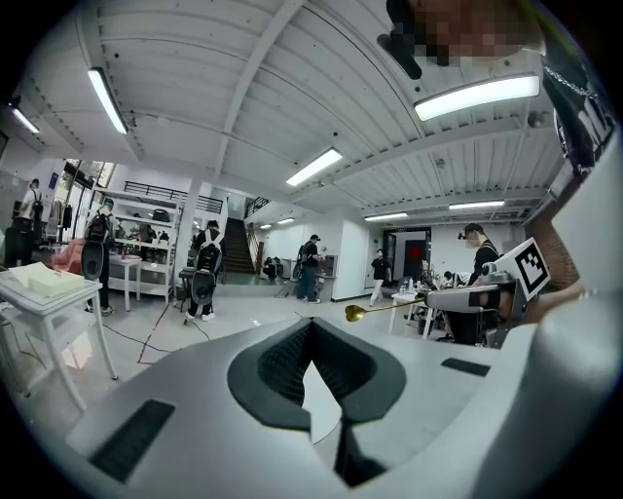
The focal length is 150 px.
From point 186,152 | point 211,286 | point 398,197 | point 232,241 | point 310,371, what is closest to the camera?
point 310,371

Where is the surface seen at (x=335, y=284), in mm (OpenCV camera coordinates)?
(727, 1026, 3967)

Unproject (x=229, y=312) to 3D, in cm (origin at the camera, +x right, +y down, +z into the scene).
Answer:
(-148.0, 120.8, 238.9)

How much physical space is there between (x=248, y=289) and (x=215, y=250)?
2.065m

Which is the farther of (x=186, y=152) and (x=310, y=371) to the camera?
(x=186, y=152)

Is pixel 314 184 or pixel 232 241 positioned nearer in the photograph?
pixel 314 184

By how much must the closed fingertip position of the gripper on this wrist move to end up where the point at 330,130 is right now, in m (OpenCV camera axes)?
(0.286, -1.674, 1.587)

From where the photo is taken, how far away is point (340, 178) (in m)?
2.606

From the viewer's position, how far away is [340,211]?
421.6 centimetres

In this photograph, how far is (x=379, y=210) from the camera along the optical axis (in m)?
4.036

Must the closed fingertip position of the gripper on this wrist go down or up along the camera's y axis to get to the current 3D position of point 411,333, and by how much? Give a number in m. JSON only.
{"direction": "down", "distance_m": 1.521}

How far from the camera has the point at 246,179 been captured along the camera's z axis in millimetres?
3357

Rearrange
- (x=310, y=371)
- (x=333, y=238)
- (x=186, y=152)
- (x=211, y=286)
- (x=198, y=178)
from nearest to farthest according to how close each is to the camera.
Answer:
(x=310, y=371)
(x=211, y=286)
(x=186, y=152)
(x=198, y=178)
(x=333, y=238)

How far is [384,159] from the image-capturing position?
1.900 metres

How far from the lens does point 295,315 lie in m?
2.794

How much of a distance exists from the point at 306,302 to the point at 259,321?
1605 mm

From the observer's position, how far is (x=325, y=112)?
1418 millimetres

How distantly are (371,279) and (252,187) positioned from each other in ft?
16.049

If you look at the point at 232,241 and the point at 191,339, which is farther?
the point at 232,241

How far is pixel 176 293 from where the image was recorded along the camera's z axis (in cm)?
225.1

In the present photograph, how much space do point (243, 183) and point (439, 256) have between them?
20.685 feet

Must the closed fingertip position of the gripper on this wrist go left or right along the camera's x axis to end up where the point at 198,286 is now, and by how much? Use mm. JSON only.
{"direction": "left", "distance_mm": 1557}

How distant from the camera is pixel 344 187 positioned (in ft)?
10.803

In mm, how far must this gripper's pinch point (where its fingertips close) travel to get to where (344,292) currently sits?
4374

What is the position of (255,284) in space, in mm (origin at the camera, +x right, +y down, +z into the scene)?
(-1469, 1010, 3815)

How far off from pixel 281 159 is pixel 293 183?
1.615 ft

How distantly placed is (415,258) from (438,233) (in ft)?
5.584
